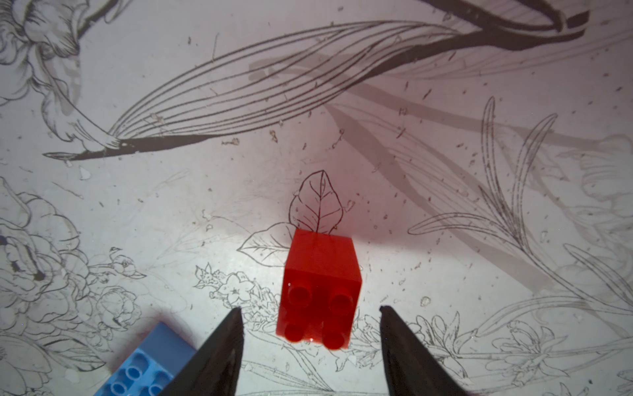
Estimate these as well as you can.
- From the camera, how far is the long blue brick at (144, 367)? Use millimetres.
- 127 mm
- Can the hand, opened 18 mm, get around the short red brick at (320, 288)? (Y/N)
- N
- depth of the short red brick at (320, 288)
Use millimetres.
- 89 mm
